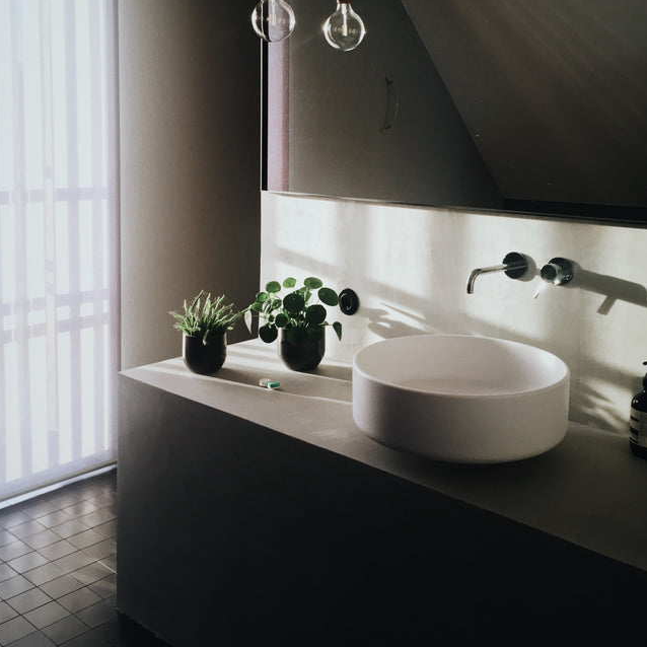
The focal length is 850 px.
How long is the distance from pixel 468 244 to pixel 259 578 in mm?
999

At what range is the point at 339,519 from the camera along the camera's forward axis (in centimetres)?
188

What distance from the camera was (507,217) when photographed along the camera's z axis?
2.11 metres

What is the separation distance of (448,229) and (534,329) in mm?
359

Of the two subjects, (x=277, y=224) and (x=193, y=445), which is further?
(x=277, y=224)

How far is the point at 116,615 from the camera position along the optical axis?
254cm

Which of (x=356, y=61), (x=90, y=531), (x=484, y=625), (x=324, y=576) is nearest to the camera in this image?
(x=484, y=625)

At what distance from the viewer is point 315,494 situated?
192 cm

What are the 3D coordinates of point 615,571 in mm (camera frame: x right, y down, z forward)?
(484, 412, 1407)

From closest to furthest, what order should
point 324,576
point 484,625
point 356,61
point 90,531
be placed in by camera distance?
point 484,625 < point 324,576 < point 356,61 < point 90,531

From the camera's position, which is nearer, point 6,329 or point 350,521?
point 350,521

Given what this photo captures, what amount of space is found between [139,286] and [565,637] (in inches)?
94.9

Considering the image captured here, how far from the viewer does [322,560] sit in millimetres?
1930

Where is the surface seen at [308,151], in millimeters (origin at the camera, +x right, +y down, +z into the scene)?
(-44, -518, 2574)

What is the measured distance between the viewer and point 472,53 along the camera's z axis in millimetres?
2090

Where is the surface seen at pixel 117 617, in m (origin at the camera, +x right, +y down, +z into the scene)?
(-0.61, 0.87, 2.53)

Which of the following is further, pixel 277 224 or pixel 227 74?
pixel 227 74

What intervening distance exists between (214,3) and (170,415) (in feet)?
6.28

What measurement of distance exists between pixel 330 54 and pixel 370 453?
1223 millimetres

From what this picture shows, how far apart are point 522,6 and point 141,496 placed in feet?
5.33

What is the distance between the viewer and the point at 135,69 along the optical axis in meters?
3.33

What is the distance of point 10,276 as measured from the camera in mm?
3072

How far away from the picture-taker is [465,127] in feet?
6.99
